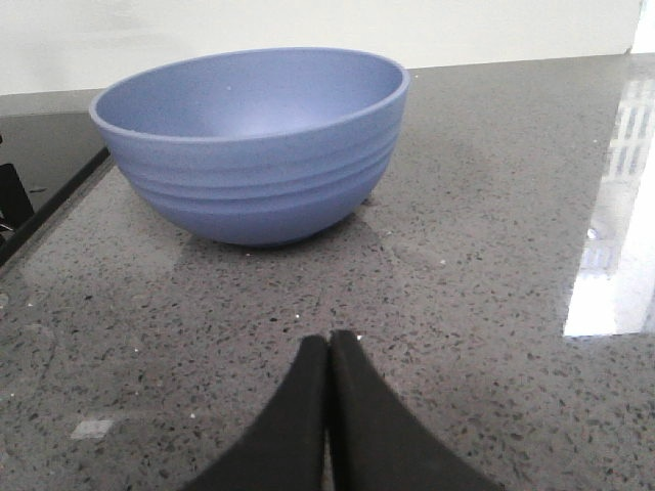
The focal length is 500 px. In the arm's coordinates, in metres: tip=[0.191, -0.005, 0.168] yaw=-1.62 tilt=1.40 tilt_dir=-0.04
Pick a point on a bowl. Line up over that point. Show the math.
Bowl: pixel (251, 143)
Where the gripper would land: below the picture
Gap right in the picture ≈ -0.025 m
Gap up in the picture ≈ 0.088 m
Picture right, in the arm's axes = (cos(yaw), sin(yaw)) = (cos(-1.62), sin(-1.62)) = (-0.049, -0.999)
Picture up, in the arm's axes = (-sin(yaw), cos(yaw)) = (0.999, -0.049)
Move = gap right × picture right + gap up × picture up = -0.025 × (-0.049, -0.999) + 0.088 × (0.999, -0.049) = (0.089, 0.021) m
Goal = tip + move = (0.191, -0.005) + (0.089, 0.021) = (0.280, 0.016) m
Distance to move = √(0.089² + 0.021²) = 0.091 m
Lined up before moving (within 0.02 m)? 0.091 ≥ 0.02, so no
